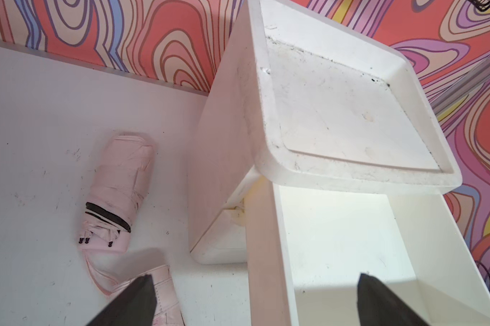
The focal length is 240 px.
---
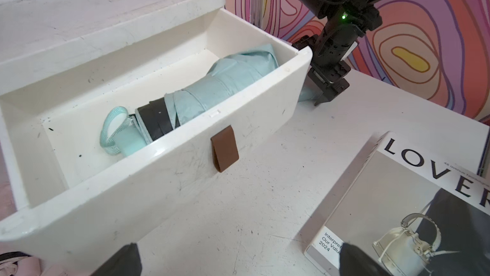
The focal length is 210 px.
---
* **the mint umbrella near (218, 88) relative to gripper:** Left: 0.7 in, up: 1.5 in, forward: 5.2 in
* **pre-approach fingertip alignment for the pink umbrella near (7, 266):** Left: 11.2 in, down: 6.5 in
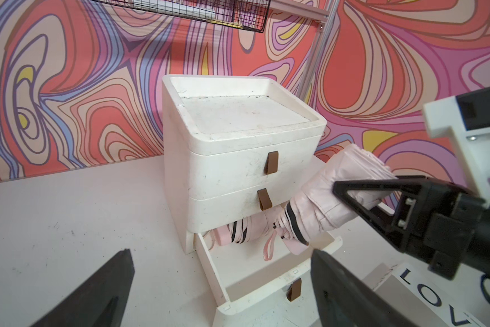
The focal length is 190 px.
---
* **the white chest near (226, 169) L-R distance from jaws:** Right: 0.3 in
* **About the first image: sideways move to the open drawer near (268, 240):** Right: 0.4 in
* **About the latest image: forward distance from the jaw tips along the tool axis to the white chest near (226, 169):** 6.7 in
